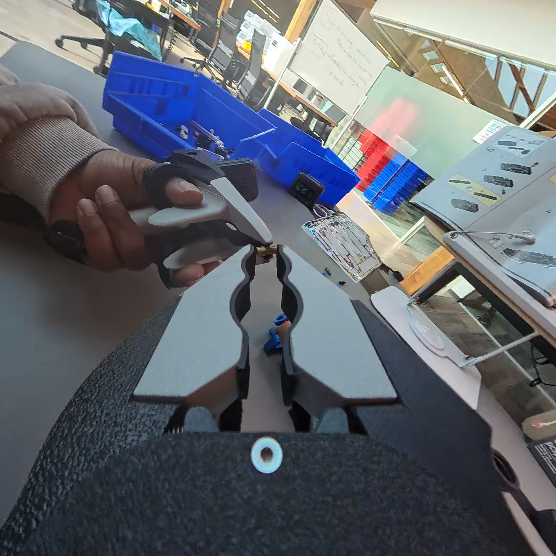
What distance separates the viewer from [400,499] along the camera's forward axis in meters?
0.046

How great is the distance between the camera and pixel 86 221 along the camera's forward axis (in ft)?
0.549

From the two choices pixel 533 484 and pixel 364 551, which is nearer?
pixel 364 551

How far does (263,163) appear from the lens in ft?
2.199

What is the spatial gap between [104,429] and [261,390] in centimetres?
19.7

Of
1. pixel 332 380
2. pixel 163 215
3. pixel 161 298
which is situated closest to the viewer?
pixel 332 380

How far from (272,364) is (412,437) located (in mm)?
218

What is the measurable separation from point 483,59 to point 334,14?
286.0cm

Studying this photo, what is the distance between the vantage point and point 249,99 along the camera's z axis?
3128mm

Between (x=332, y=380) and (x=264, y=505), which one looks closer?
(x=264, y=505)

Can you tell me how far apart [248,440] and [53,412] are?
17.0 centimetres

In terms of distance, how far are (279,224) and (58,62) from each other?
0.510 m

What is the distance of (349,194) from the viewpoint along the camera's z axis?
15.158ft

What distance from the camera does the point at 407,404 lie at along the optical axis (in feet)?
0.210

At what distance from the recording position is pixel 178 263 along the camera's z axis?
0.173 m

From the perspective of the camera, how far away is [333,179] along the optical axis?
2.384 feet

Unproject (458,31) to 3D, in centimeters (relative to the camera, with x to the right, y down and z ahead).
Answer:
(246.4, -340.7, 360.9)

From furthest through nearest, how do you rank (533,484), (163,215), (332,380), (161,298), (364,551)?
1. (533,484)
2. (161,298)
3. (163,215)
4. (332,380)
5. (364,551)

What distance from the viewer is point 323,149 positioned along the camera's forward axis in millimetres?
874

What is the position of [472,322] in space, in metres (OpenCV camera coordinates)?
(2.296, 0.512, 3.220)

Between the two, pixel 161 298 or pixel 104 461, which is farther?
pixel 161 298

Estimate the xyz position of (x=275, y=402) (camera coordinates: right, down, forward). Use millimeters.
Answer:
(-4, 111, 240)

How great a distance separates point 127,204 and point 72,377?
4.97 inches
